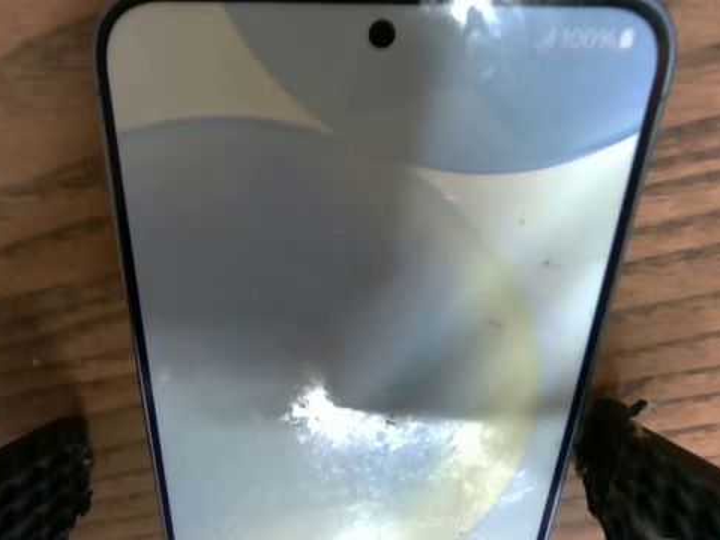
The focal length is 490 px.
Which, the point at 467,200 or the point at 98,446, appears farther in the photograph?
the point at 98,446

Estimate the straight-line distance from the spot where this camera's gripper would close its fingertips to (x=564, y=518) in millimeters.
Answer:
58

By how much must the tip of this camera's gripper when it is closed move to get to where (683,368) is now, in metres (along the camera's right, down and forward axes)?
(0.069, -0.015, 0.000)

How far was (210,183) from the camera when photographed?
0.068 meters

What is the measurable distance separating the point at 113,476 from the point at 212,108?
0.078 metres

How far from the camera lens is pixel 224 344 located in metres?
0.078

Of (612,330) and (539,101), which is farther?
(612,330)

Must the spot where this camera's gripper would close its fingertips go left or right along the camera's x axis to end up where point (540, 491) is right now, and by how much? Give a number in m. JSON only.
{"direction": "right", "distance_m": 0.042}

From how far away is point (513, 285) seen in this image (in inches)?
3.04

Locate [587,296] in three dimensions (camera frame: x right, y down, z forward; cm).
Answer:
(3.5, 0.4, 7.9)

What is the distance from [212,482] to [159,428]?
1.5cm

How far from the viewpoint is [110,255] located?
79mm

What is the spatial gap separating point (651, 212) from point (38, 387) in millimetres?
113

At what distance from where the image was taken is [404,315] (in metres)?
0.078

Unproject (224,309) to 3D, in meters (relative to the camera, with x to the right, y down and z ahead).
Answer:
(-0.021, 0.006, 0.076)

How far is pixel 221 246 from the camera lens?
0.235ft

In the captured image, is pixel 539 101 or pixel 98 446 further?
pixel 98 446

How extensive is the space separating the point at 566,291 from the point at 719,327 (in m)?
0.036

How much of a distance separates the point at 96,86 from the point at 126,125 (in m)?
0.011

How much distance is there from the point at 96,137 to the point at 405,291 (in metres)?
0.053

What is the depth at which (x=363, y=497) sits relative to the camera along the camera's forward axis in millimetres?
92

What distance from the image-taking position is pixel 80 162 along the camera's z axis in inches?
2.87

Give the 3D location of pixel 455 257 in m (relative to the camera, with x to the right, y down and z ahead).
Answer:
(0.014, -0.002, 0.075)

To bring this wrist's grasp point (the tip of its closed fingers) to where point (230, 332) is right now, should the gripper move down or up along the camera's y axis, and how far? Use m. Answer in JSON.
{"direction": "up", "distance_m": 0.024}

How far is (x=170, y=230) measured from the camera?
0.230 feet
